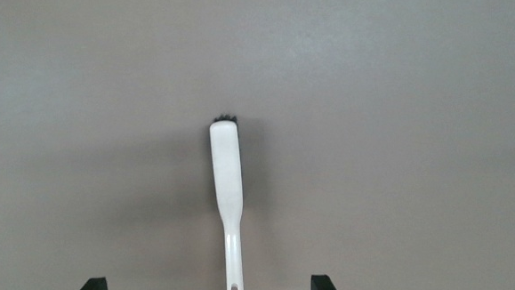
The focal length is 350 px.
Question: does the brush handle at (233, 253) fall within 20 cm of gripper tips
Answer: nope

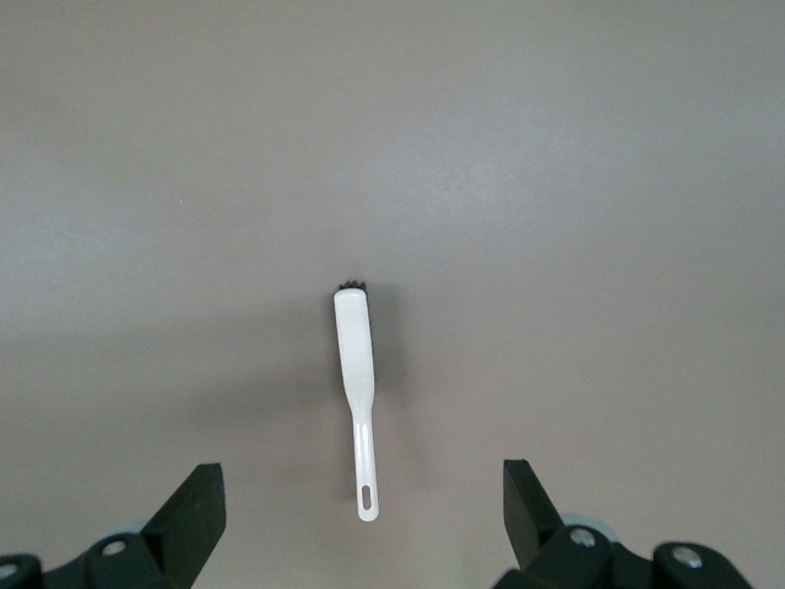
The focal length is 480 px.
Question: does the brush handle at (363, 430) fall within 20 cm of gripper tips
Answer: nope

